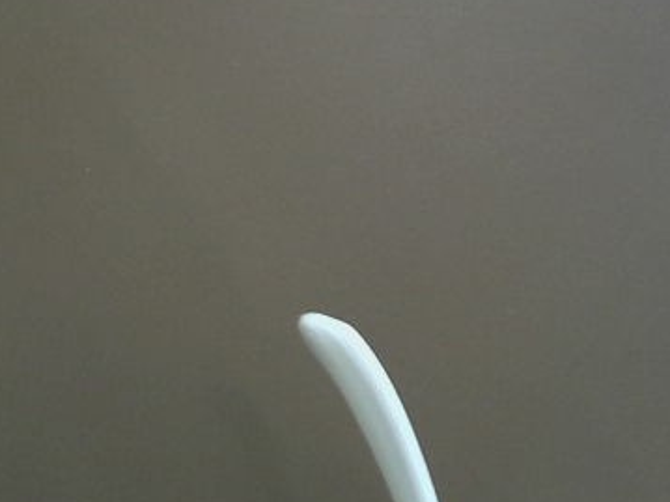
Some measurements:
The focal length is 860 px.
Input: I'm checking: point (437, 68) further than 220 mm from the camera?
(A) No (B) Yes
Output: B
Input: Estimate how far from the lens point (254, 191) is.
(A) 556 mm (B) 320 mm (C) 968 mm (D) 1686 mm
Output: B
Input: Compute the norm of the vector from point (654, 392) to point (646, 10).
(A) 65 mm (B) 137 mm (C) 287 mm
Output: B
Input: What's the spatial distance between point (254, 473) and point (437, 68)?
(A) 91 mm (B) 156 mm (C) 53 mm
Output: B
